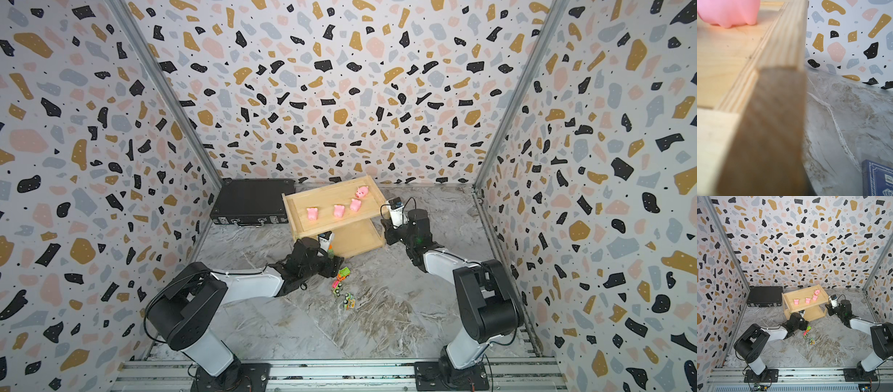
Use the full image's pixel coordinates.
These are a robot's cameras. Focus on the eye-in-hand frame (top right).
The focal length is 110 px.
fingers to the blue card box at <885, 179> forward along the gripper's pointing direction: 1.6 inches.
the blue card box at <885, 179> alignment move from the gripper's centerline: Right by 6.2 inches, down by 3.9 inches.
